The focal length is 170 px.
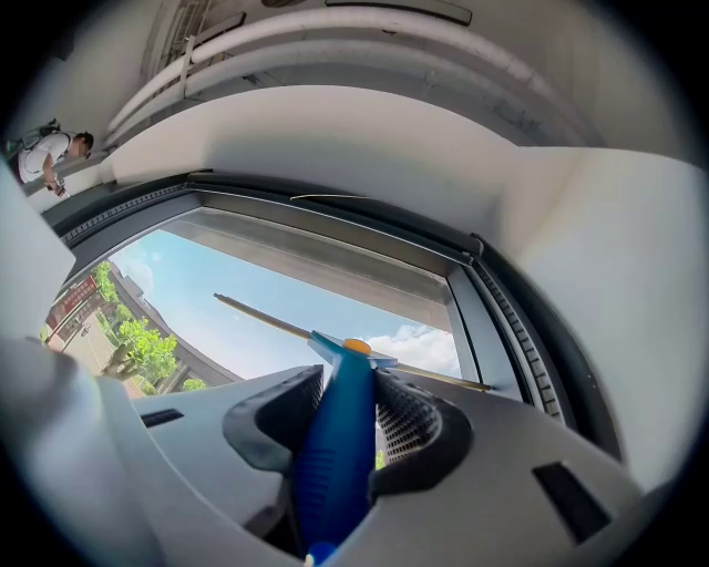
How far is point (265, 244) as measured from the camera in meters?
0.425

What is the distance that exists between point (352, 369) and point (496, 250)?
369mm

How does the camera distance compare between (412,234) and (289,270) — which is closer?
(412,234)

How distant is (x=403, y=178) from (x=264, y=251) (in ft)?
1.318

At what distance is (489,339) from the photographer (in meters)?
0.185

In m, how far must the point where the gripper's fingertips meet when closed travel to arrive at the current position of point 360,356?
0.014

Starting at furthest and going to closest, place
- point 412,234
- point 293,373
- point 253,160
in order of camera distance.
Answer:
point 253,160
point 412,234
point 293,373

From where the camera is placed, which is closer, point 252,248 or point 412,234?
point 412,234

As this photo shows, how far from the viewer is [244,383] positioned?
61 millimetres

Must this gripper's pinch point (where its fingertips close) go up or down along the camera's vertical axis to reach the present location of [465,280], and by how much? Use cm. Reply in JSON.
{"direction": "up", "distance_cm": 6.3}

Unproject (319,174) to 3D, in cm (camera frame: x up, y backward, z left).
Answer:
(28.7, -37.8, 8.4)

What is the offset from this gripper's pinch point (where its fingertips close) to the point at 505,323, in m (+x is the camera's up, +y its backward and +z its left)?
(0.003, -0.064, -0.209)

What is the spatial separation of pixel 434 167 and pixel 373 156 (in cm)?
14.2

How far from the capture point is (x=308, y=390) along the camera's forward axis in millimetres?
77

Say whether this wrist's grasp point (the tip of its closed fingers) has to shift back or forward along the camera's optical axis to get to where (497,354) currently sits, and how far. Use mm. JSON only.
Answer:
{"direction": "forward", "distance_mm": 54}

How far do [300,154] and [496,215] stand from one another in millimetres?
502

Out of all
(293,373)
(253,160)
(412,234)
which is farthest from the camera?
(253,160)

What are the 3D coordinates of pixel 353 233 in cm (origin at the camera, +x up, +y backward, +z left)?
(11.4, -35.0, -0.3)

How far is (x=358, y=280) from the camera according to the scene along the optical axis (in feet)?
1.332

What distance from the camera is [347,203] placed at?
0.982 ft

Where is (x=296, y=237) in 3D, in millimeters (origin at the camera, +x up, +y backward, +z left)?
(126, -412, 146)

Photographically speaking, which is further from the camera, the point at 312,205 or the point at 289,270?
the point at 289,270

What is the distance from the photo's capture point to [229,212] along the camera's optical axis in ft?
1.295

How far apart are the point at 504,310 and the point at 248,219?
1.936 ft

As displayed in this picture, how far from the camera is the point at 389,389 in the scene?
3.11 inches

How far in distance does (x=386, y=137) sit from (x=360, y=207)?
192 mm

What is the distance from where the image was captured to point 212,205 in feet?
1.285
